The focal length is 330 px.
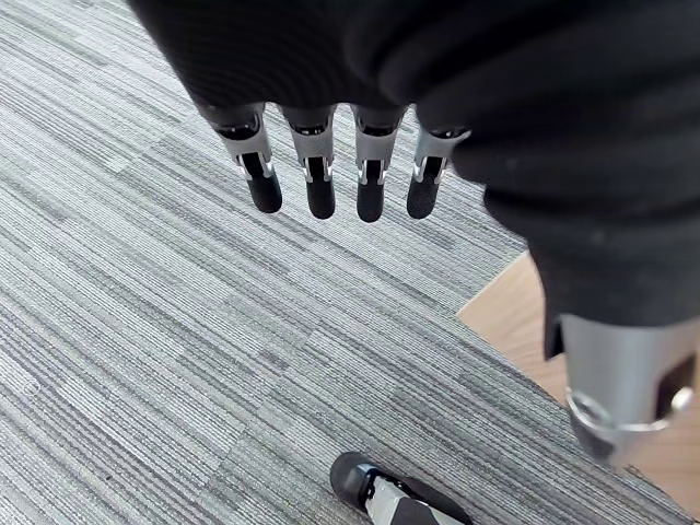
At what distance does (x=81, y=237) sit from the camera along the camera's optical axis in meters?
0.547

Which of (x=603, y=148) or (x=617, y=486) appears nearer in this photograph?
(x=603, y=148)

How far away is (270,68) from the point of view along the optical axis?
0.204 ft

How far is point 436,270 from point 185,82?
0.535 meters

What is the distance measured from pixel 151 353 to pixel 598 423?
1.777 ft

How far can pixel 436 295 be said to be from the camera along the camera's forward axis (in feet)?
1.812

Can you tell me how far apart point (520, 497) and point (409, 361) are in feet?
0.721

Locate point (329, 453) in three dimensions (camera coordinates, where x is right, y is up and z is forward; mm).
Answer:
(-40, -241, 440)

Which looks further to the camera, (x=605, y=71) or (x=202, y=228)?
(x=202, y=228)

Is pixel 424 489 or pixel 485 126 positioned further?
pixel 424 489

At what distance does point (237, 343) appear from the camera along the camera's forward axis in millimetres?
490

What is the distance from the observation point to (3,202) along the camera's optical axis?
22.14 inches

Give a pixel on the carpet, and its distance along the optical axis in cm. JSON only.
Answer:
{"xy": [164, 351], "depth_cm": 47.7}

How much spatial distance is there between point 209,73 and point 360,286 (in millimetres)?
491

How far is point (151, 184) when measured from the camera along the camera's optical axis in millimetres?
606

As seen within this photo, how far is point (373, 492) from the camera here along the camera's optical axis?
0.384 metres

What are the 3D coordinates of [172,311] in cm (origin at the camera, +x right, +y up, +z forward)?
(-28.5, -5.9, 50.4)

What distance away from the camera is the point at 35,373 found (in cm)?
44.6
